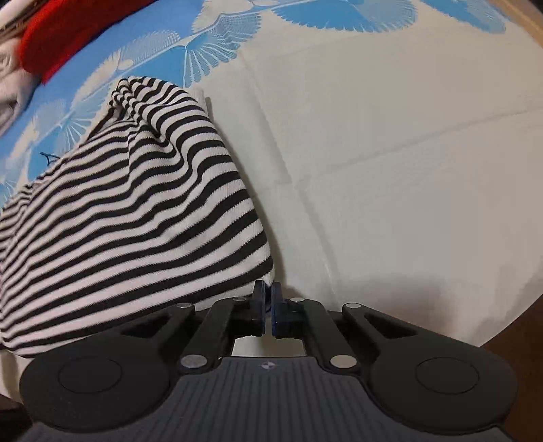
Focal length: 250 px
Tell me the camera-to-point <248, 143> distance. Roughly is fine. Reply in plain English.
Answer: 23 centimetres.
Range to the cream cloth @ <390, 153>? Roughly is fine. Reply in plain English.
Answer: I'd estimate 20 centimetres.
